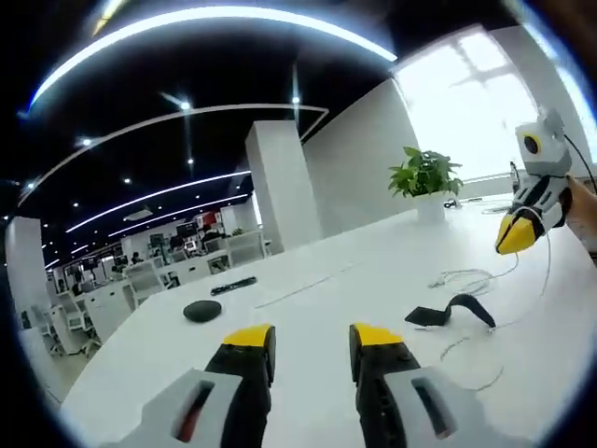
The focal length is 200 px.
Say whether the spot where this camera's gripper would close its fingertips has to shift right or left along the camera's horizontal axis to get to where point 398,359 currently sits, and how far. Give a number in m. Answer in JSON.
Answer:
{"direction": "right", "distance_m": 0.040}

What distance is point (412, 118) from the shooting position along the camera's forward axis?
192.1 centimetres

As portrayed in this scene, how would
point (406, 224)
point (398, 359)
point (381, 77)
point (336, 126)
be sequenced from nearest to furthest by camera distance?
point (398, 359)
point (406, 224)
point (381, 77)
point (336, 126)

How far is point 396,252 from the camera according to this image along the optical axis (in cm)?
52.1

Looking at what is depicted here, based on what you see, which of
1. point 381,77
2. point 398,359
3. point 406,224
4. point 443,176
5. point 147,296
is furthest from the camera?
point 381,77

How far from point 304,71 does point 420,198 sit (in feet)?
7.934

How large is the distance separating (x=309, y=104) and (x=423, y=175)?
286.2 centimetres

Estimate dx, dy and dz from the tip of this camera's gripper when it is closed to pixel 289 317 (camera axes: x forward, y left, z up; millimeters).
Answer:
(186, 30, -83)

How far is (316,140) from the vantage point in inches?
143.10

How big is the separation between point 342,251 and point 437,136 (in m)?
2.151

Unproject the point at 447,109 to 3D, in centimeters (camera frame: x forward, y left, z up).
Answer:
(150.1, -160.0, 148.3)

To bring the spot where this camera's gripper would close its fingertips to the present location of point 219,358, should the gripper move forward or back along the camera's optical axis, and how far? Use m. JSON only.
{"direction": "back", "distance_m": 0.057}

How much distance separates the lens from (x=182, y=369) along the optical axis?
0.187 metres

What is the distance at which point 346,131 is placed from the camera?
9.516ft

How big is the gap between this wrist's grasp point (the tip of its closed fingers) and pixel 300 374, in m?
0.103

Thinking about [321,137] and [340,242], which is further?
[321,137]

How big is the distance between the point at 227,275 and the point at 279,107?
275.5 centimetres

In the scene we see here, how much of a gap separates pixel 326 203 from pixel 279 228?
1481mm

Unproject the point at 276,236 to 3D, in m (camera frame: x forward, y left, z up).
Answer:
(2.847, 0.474, 0.014)

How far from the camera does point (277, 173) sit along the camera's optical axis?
2724 mm

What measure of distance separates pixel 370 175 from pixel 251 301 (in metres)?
2.791

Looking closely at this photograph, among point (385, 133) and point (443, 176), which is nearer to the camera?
point (443, 176)

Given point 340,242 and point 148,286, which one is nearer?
point 340,242

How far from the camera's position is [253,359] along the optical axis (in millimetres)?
72

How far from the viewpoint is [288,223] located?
9.129 ft

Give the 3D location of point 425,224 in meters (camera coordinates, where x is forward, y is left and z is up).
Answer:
(0.788, -0.530, 0.060)

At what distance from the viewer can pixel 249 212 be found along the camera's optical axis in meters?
5.037
